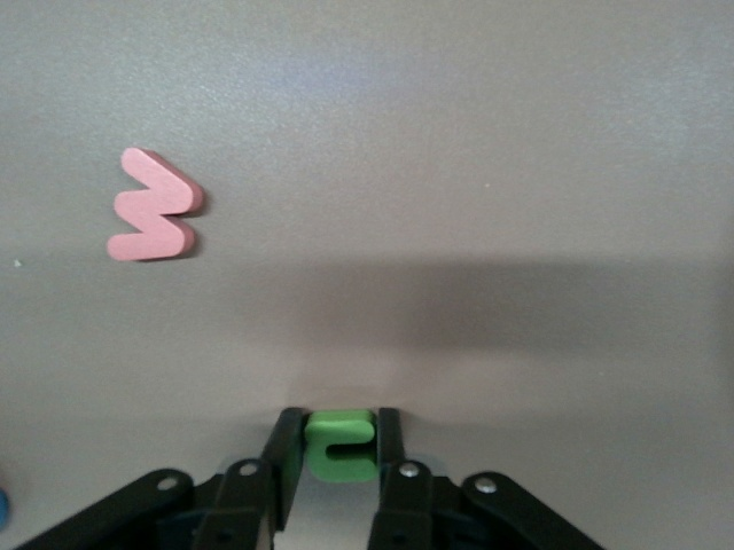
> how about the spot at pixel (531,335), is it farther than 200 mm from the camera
No.
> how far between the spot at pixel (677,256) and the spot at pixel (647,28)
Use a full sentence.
A string stretched from the spot at pixel (677,256) to the spot at pixel (647,28) would measure 71 mm.
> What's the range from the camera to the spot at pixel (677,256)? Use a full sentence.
The picture puts the spot at pixel (677,256) at a depth of 143 mm.
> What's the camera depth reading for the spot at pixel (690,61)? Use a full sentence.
Measured from the camera, the spot at pixel (690,61) is 133 mm away.
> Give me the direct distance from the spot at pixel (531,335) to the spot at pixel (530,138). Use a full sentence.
Measured in 3D, the distance from the spot at pixel (531,335) to the spot at pixel (530,138) is 64 mm.
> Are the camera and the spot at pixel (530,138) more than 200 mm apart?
No.
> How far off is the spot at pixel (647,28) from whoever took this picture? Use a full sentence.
Relative to the camera, the spot at pixel (647,28) sits at a depth of 132 mm.
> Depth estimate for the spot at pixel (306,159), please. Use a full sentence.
The camera depth at the spot at pixel (306,159) is 142 mm.
